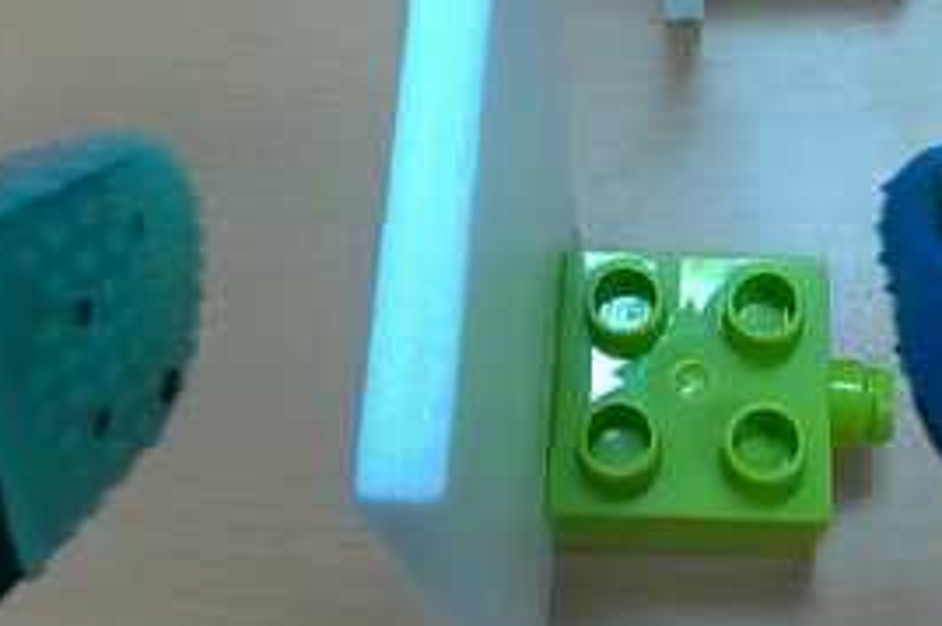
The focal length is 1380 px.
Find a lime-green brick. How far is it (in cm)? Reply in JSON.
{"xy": [705, 410], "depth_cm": 16.1}
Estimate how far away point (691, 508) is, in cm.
15.6
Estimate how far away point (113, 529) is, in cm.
17.6
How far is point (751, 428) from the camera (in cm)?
15.9
